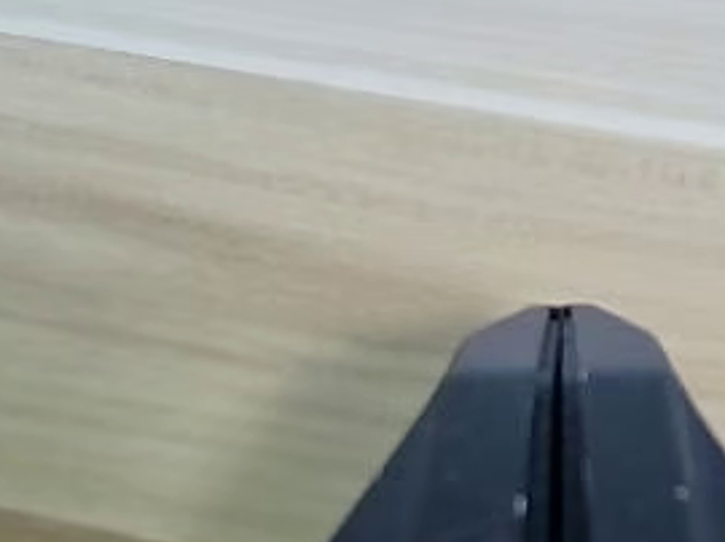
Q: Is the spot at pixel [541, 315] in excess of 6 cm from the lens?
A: Yes.
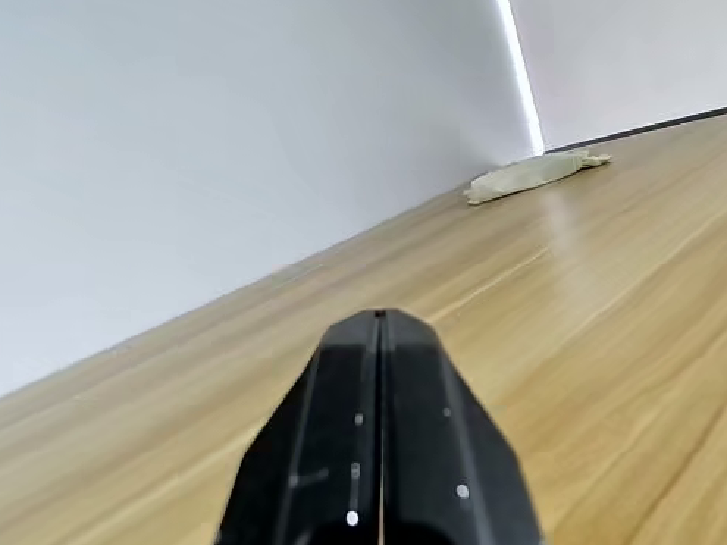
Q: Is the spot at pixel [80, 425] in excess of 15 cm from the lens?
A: Yes.
